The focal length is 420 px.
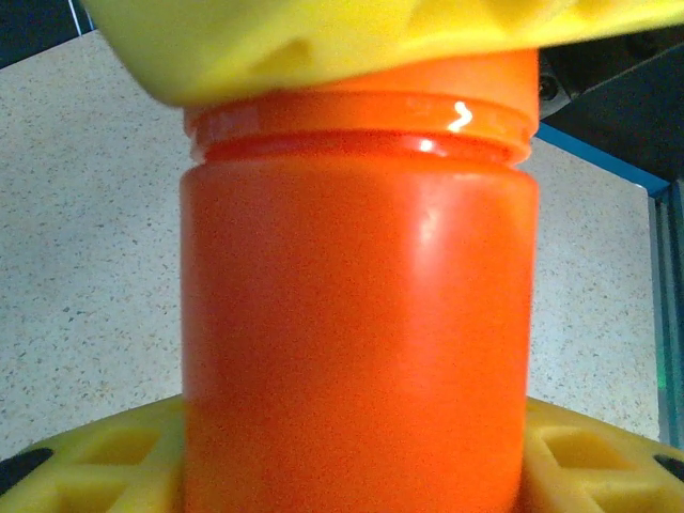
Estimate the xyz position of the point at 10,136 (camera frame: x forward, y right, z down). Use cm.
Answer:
(37.4, -30.1, -10.9)

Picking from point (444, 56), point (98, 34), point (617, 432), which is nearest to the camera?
point (444, 56)

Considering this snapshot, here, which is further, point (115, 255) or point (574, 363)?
point (574, 363)

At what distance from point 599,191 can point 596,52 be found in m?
0.518

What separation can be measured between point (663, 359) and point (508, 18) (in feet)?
1.534

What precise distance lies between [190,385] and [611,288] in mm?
473

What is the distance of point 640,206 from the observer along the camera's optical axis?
20.60 inches

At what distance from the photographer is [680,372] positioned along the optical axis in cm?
38.7

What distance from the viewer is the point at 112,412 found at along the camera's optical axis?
0.262 meters

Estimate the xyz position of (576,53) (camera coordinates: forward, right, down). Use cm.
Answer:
(8.7, 5.0, -4.3)

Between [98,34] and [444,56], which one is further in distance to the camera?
[98,34]

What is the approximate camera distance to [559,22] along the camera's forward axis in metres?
0.042

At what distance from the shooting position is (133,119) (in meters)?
0.420

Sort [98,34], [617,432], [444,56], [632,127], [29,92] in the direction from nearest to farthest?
1. [444,56]
2. [617,432]
3. [29,92]
4. [98,34]
5. [632,127]

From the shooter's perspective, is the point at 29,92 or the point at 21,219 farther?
the point at 29,92

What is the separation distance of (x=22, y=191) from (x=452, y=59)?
407mm

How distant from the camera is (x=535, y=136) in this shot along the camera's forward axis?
22.95 inches

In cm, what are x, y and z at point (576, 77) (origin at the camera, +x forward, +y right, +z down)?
(8.9, 5.1, -3.9)

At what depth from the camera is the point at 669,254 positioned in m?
0.491

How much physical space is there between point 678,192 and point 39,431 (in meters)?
0.741

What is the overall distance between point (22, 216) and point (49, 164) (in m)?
0.062

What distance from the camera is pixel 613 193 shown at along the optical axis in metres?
0.526

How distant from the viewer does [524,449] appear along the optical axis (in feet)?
0.203
